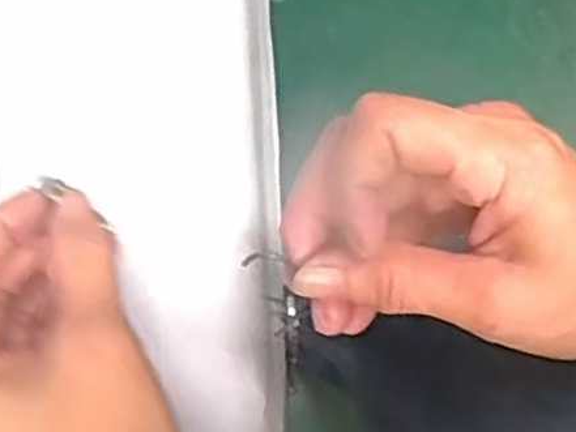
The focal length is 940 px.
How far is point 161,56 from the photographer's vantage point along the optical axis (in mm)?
393

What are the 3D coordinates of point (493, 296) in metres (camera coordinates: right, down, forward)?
(0.056, 0.022, 0.255)

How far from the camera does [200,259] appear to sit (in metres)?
0.367

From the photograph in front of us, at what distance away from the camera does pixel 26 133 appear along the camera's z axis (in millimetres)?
373

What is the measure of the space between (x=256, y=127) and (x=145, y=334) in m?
0.108

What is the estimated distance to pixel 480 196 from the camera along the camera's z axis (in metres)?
0.250

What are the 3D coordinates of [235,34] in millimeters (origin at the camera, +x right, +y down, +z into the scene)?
(-22, -78, 406)

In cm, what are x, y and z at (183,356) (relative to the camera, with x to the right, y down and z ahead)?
(-3.8, 5.2, 34.3)

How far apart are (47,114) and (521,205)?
0.205m

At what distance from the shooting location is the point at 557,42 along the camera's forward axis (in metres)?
1.157

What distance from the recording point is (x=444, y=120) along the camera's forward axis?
9.86 inches

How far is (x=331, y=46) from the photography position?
1.117m

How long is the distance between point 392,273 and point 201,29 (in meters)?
0.178

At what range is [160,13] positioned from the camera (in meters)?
0.396

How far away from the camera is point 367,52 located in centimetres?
112.1

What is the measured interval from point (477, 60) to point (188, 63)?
78.2cm
